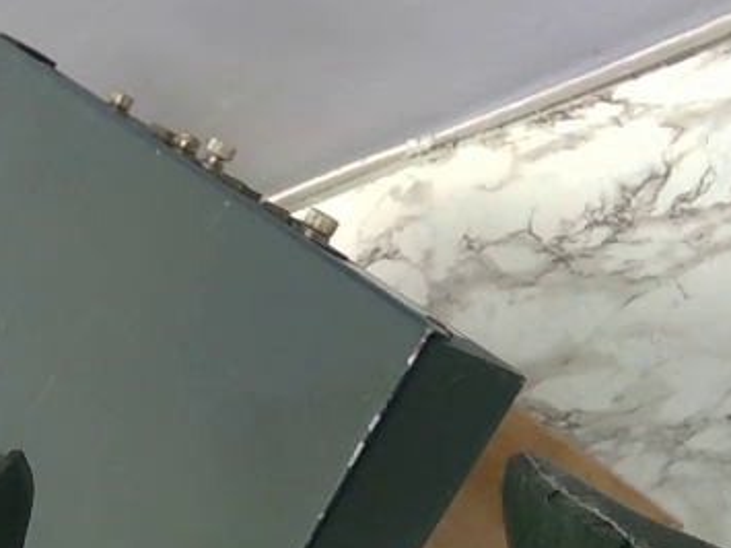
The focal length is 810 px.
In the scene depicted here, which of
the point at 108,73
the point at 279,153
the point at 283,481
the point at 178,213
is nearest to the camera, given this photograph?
the point at 283,481

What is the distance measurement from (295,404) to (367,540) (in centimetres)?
3.7

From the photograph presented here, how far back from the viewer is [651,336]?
0.48 m

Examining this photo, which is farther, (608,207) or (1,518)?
(608,207)

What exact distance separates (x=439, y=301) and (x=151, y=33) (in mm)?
292

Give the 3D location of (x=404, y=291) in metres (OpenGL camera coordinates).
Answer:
(0.029, -0.014, -0.626)

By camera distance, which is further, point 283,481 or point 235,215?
point 235,215

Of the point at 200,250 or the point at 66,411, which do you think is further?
the point at 66,411

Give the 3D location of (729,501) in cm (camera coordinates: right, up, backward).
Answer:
(18.6, -11.7, -41.7)

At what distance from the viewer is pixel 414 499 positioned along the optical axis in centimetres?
19.6

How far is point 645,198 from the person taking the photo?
0.52 meters

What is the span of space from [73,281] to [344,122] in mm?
428

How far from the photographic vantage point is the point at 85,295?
0.915ft

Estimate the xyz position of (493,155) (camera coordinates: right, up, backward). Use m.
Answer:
(0.093, 0.086, -0.619)

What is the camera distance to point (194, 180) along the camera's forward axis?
25.1 cm

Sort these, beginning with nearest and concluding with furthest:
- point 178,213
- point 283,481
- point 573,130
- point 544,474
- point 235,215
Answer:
point 544,474 < point 283,481 < point 235,215 < point 178,213 < point 573,130

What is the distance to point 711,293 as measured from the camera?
1.537 ft

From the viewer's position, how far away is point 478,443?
0.669ft

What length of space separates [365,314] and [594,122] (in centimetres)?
42.6

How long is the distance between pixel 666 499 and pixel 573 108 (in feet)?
0.91

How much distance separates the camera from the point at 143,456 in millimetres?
228

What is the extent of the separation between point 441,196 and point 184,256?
413mm

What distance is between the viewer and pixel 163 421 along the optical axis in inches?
8.92
